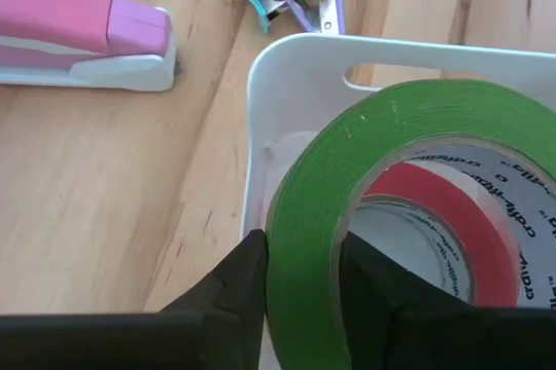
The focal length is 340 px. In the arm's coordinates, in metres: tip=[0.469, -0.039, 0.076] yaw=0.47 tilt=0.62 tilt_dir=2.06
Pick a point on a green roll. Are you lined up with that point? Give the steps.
Green roll: pixel (304, 224)
Spot straight below the gripper: (300, 243)
Gap right in the picture ≈ 0.000 m
Gap up in the picture ≈ 0.004 m
Picture right, in the arm's axes = (cos(yaw), sin(yaw)) = (cos(0.47), sin(0.47)) = (0.892, 0.453)
Picture up, in the arm's axes = (-sin(yaw), cos(yaw)) = (-0.453, 0.892)
Move = gap right × picture right + gap up × picture up = 0.000 × (0.892, 0.453) + 0.004 × (-0.453, 0.892) = (-0.002, 0.004) m
New position = tip + move = (0.469, -0.039) + (-0.002, 0.004) = (0.467, -0.035) m
Length of the move = √((-0.002)² + 0.004²) = 0.004 m
Lined up (within 0.02 m)? 0.004 < 0.02, so yes
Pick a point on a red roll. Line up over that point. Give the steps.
Red roll: pixel (456, 222)
Spot straight below the gripper: (300, 243)
Gap right in the picture ≈ 0.068 m
Gap up in the picture ≈ 0.011 m
Picture right, in the arm's axes = (cos(yaw), sin(yaw)) = (cos(0.47), sin(0.47)) = (0.892, 0.453)
Picture up, in the arm's axes = (-sin(yaw), cos(yaw)) = (-0.453, 0.892)
Move = gap right × picture right + gap up × picture up = 0.068 × (0.892, 0.453) + 0.011 × (-0.453, 0.892) = (0.056, 0.041) m
New position = tip + move = (0.469, -0.039) + (0.056, 0.041) = (0.525, 0.002) m
Length of the move = √(0.056² + 0.041²) = 0.069 m
Already lined up (within 0.02 m)? 0.069 ≥ 0.02, so no
